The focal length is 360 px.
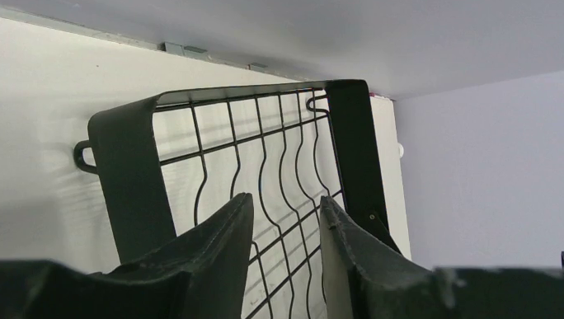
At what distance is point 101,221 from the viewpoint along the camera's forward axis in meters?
0.201

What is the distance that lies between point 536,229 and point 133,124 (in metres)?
0.801

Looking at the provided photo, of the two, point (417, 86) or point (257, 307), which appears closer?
point (257, 307)

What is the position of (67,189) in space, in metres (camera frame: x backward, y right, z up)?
(-0.187, -0.110, -0.016)

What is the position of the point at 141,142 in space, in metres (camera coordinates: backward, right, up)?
(-0.157, -0.060, 0.007)

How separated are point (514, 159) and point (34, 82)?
791 millimetres

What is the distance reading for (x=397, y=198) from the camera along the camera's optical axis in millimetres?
689

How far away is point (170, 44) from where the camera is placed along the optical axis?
27.2cm

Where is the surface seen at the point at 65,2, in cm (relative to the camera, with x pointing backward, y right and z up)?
(-18.7, -11.1, 8.1)

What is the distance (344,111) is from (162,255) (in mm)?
339

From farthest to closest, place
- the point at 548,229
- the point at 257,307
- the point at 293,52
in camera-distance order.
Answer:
the point at 548,229, the point at 293,52, the point at 257,307

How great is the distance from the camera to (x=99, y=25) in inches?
8.69

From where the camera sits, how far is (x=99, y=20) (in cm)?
21.3

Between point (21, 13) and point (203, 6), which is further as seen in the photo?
point (203, 6)

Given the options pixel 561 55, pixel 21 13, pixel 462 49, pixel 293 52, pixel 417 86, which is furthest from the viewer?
pixel 417 86

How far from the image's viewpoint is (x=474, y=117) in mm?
731

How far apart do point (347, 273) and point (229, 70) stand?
27.1 centimetres

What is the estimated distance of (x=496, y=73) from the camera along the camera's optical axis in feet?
1.955

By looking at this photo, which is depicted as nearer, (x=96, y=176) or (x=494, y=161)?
(x=96, y=176)

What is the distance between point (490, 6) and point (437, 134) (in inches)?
21.26

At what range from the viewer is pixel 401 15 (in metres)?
0.272

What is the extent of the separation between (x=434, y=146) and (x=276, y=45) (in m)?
0.579

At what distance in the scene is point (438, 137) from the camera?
77.2cm
